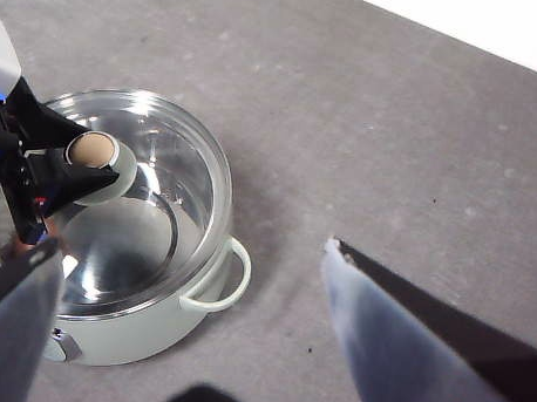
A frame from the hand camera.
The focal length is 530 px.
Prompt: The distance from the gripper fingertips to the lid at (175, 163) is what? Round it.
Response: 41 centimeters

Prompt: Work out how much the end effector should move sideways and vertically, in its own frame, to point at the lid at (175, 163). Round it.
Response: 2 centimeters left; 14 centimeters down

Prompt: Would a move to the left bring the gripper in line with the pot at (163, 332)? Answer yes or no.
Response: yes

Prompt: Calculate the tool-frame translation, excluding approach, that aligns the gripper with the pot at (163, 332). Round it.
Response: 3 centimeters left; 25 centimeters down

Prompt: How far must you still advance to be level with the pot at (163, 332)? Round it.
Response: 26 centimeters

